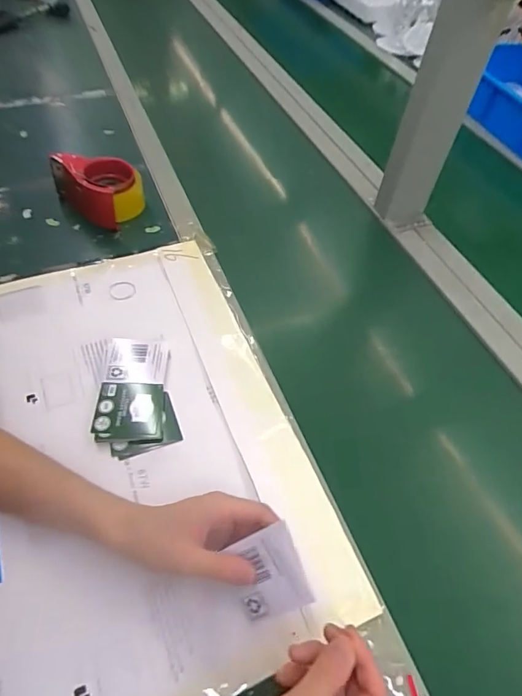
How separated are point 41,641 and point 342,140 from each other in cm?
94.9

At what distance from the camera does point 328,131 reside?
959 mm

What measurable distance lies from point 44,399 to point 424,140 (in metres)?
0.65

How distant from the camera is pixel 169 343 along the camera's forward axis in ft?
1.84

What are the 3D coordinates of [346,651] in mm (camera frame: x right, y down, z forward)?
(59, 209, 304)

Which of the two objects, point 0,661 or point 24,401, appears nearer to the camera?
point 0,661

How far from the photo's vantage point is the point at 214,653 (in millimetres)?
367

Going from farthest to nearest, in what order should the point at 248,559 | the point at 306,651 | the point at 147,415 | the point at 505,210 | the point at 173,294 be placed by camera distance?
the point at 505,210 → the point at 173,294 → the point at 147,415 → the point at 248,559 → the point at 306,651

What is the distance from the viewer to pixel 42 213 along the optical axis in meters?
0.70

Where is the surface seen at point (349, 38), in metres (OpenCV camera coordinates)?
(0.262, -0.918, 1.310)

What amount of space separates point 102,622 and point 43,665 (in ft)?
0.17

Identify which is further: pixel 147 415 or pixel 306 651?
pixel 147 415

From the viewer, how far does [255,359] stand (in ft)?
1.80

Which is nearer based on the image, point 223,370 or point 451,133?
point 223,370

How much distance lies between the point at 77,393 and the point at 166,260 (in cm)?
24.5

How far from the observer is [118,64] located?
1118 millimetres

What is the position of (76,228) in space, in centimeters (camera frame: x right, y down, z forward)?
(-28.7, -18.7, 68.6)

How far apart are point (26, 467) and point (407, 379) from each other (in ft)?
3.40

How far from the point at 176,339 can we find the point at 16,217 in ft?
1.20

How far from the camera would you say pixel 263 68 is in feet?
3.80

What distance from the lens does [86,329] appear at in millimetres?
564

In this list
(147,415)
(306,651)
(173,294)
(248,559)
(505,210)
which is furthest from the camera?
(505,210)

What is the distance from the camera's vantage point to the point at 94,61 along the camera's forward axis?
114.4 centimetres
